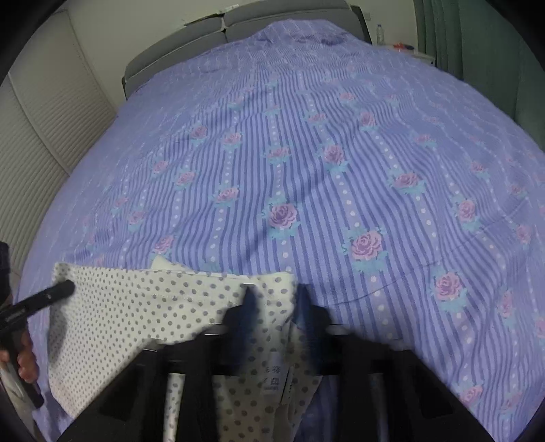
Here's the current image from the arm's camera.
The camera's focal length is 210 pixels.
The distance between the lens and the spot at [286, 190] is 6.4 inches.
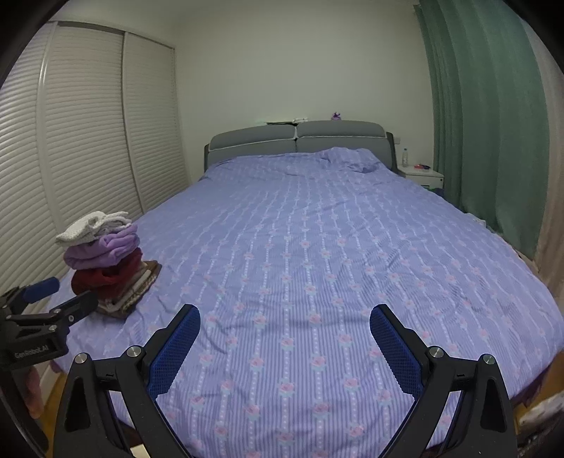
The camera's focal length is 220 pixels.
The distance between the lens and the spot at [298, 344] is 14.1 inches.
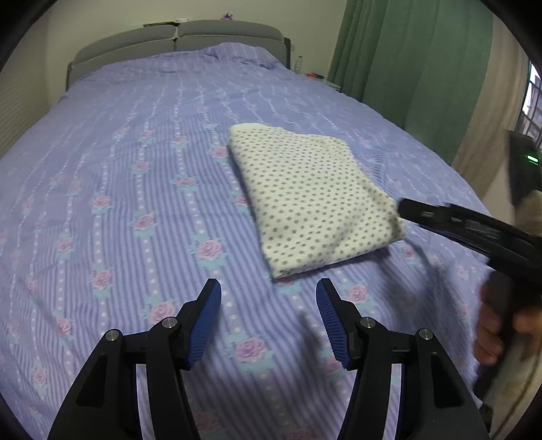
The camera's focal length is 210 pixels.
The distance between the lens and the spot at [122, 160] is 8.2 inches.
